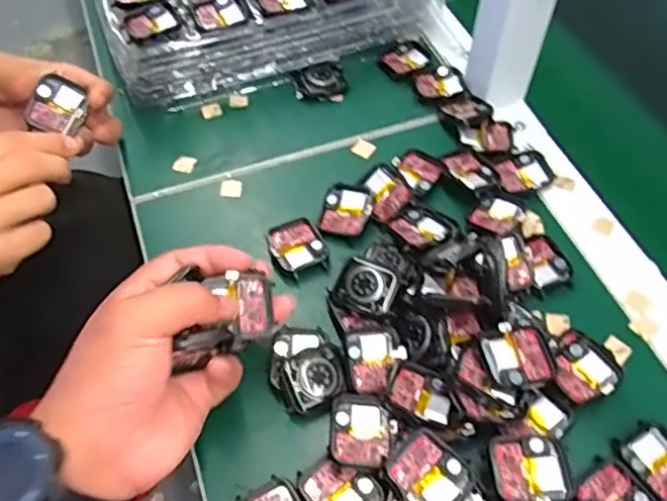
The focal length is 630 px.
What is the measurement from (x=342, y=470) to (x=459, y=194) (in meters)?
0.23

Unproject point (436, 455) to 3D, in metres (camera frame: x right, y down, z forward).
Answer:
(0.057, 0.114, 0.348)

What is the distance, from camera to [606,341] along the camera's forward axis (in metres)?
0.42

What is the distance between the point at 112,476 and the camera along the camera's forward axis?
0.30 metres

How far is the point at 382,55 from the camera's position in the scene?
1.900 feet

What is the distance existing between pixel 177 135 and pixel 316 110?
0.12 meters

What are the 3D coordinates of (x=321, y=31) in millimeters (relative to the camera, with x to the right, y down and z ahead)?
(-10, -187, 534)

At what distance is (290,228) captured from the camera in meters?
0.46

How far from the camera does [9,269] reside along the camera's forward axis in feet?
1.38

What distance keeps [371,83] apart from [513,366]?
301 mm

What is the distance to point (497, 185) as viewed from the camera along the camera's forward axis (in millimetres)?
479

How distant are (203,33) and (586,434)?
407 millimetres

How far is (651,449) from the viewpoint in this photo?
367mm

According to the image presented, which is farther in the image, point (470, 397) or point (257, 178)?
point (257, 178)

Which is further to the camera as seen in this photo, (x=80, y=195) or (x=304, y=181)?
(x=80, y=195)

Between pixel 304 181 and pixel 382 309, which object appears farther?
pixel 304 181

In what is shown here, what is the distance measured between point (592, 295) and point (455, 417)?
0.14 m

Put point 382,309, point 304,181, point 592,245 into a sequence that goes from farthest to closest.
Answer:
1. point 304,181
2. point 592,245
3. point 382,309

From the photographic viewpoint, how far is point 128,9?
1.693ft

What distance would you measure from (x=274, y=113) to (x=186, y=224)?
0.13 m

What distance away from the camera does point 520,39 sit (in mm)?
484

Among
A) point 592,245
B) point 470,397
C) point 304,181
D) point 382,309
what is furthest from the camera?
point 304,181

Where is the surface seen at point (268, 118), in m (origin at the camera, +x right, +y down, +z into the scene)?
(-0.057, -0.115, 0.547)
